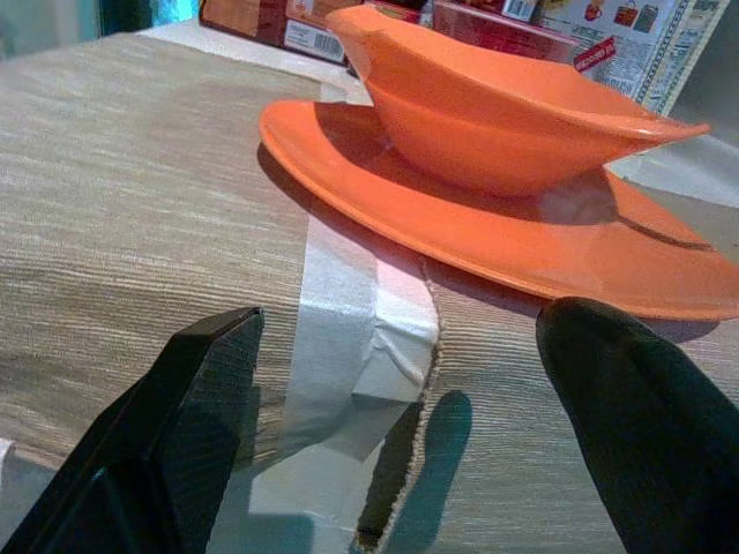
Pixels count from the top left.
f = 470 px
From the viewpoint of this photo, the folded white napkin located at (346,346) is 5.8 inches away.
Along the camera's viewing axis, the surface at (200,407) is 2.9 inches out.
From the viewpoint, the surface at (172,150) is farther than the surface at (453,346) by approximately 2.2 inches.
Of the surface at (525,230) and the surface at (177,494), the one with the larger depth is the surface at (525,230).
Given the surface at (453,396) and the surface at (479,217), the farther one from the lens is the surface at (479,217).
